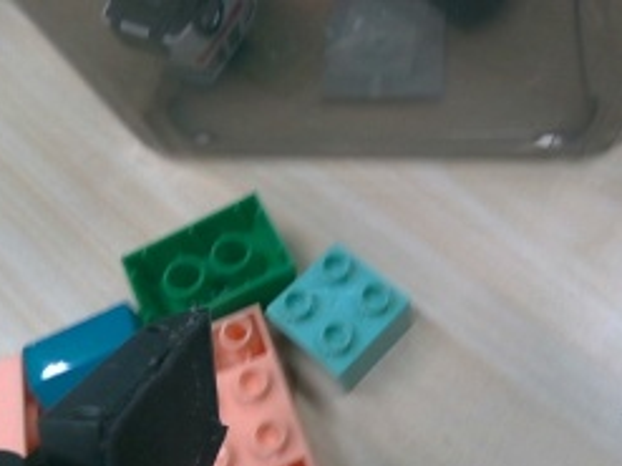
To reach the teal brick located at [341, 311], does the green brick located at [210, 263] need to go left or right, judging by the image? right
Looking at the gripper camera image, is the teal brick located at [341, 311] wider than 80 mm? nope
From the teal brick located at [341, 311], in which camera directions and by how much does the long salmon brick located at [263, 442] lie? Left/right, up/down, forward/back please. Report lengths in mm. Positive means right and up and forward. (-20, -35, -16)
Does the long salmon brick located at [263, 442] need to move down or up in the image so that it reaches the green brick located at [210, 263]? up
